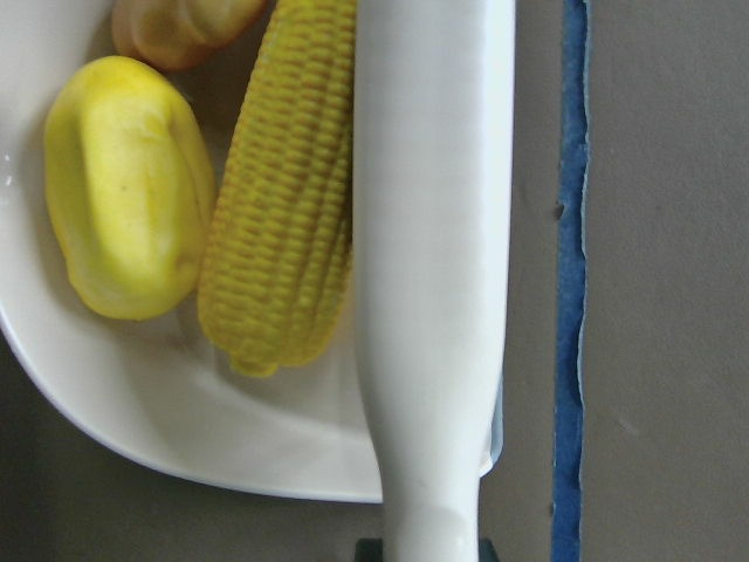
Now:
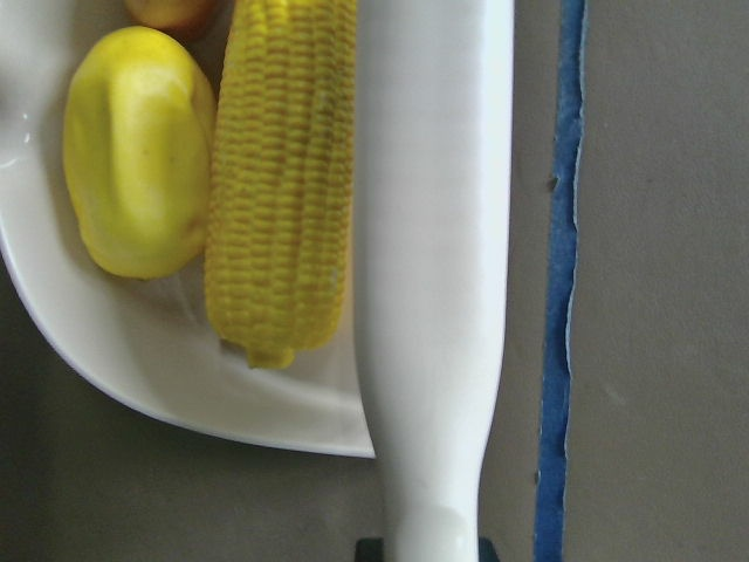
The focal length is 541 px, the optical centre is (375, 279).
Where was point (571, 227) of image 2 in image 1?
[580, 256]
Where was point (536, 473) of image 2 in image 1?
[551, 505]
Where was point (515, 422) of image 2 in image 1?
[527, 454]
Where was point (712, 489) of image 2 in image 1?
[727, 518]
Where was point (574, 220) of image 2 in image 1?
[582, 248]
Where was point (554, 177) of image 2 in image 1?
[560, 204]
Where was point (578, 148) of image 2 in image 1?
[585, 174]
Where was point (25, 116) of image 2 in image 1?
[6, 157]
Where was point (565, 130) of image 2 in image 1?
[571, 156]
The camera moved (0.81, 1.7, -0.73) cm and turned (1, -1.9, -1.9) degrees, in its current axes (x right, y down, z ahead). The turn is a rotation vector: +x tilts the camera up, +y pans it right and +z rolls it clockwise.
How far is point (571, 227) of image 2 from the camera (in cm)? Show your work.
Match in image 1: (580, 256)
Lens distortion: small
Without the rotation = (580, 256) rotated by (-1, 1.9, 1.9) degrees = (601, 272)
Parallax in y = 272 - 227 = 45 px
Pixels from centre = 272 - 279 = -7 px
Depth = (focal length · move down - pixels from centre · move ahead) / parallax = (541 · 1.7 - (-7) · (-0.73)) / 45 = (919.7 - 5.11) / 45 = 914.59 / 45 = 20.3 cm
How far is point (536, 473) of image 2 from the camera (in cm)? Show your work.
Match in image 1: (551, 505)
Lens distortion: small
Without the rotation = (551, 505) rotated by (-1, 1.9, 1.9) degrees = (565, 525)
Parallax in y = 525 - 473 = 52 px
Pixels from centre = 525 - 279 = 246 px
Depth = (focal length · move down - pixels from centre · move ahead) / parallax = (541 · 1.7 - 246 · (-0.73)) / 52 = (919.7 - (-179.58)) / 52 = 1099.28 / 52 = 21.1 cm
